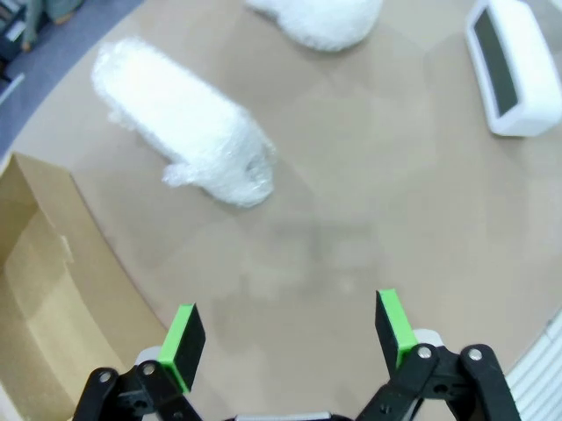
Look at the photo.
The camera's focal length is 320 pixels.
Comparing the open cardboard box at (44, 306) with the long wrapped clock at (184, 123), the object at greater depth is the open cardboard box.
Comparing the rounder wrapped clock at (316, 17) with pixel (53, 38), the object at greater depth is pixel (53, 38).
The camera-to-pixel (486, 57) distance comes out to 23.2 centimeters.
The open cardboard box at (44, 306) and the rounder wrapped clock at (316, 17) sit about 41.6 centimeters from each other.
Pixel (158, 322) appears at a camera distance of 27.0 centimeters.
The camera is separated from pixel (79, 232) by 25.2 centimeters.
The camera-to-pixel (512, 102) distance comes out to 20.6 centimeters.
